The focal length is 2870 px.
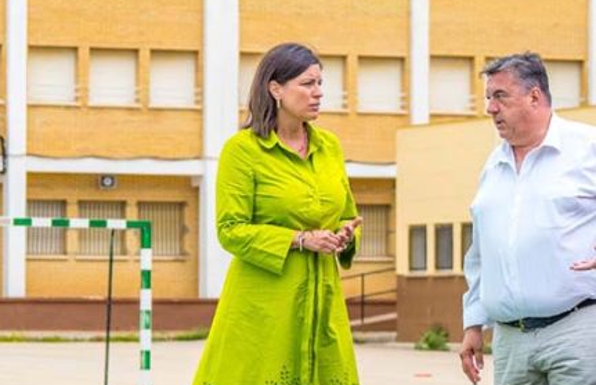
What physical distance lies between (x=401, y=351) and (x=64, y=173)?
42.5ft

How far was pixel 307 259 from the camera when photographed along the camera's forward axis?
11159 millimetres

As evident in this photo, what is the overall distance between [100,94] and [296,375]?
56810 mm

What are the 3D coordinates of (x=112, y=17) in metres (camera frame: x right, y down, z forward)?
(-4.34, -4.10, 67.44)

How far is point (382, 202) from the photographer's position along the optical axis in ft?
230

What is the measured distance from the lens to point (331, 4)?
69017 mm

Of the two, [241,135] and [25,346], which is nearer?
[241,135]

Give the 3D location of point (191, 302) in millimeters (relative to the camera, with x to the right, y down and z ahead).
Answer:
(-2470, 2551, 66664)

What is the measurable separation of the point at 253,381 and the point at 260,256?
0.50m

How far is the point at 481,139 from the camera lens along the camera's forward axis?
57580 mm

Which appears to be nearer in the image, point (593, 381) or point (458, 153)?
point (593, 381)

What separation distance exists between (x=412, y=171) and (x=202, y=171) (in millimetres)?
8348

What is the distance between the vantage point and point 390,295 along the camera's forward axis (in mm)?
67752

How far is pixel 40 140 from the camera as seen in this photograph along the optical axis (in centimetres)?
6703

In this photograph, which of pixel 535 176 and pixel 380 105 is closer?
pixel 535 176

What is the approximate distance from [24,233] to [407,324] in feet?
35.5

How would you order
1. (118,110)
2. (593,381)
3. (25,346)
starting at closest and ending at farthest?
(593,381), (25,346), (118,110)

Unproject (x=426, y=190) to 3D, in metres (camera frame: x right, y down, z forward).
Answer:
(2.69, -0.04, 60.01)

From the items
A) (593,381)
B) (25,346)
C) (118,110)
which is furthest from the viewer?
(118,110)

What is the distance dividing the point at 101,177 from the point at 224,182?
5675 centimetres

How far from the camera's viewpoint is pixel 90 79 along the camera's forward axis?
67.4 meters

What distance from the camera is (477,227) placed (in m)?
11.1

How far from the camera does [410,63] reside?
69369mm
